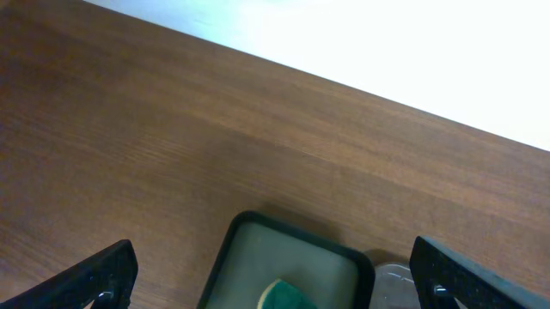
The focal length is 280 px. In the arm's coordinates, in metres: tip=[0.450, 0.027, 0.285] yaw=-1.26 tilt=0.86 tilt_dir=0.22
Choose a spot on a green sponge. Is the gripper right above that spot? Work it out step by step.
Green sponge: pixel (284, 296)
Going straight down, the gripper lands at: (251, 267)
Gap right in the picture ≈ 0.039 m
Gap up in the picture ≈ -0.032 m
Picture right, in the arm's axes = (cos(yaw), sin(yaw)) = (cos(-1.26), sin(-1.26)) = (0.306, -0.952)
Picture up, in the arm's axes = (-sin(yaw), cos(yaw)) = (0.952, 0.306)
Move = gap right × picture right + gap up × picture up = 0.039 × (0.306, -0.952) + (-0.032) × (0.952, 0.306) = (-0.019, -0.047) m
New position = tip + move = (0.450, 0.027) + (-0.019, -0.047) = (0.431, -0.020) m
Distance to move = √((-0.019)² + (-0.047)²) = 0.051 m
Lined up (within 0.02 m)? 0.051 ≥ 0.02, so no
